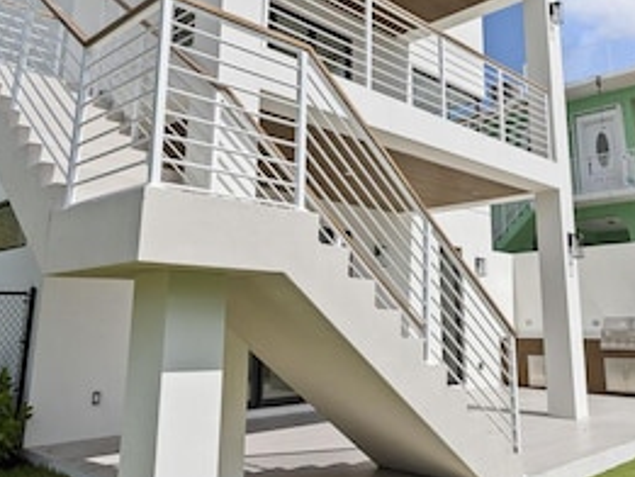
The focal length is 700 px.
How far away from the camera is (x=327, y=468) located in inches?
312

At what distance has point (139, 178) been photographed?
634 cm

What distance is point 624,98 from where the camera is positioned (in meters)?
18.8

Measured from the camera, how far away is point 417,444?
6.58 m

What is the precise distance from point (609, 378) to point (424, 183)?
21.0 feet

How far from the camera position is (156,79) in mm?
4430

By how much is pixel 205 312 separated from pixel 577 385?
302 inches

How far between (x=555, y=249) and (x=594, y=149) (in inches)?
391

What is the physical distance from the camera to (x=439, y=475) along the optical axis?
706 cm

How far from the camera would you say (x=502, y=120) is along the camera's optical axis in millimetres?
10003

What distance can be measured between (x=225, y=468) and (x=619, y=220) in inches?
583

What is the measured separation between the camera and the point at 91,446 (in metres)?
8.93

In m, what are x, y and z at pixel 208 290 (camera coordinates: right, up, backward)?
(-0.73, -0.31, -5.02)

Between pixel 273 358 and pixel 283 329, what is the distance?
0.77 meters

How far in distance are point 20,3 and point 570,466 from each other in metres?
8.22

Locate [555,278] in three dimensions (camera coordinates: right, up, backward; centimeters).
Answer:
(374, -56, -1082)

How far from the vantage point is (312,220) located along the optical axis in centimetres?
517

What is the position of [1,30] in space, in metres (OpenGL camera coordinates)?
(-4.16, 2.82, -9.31)
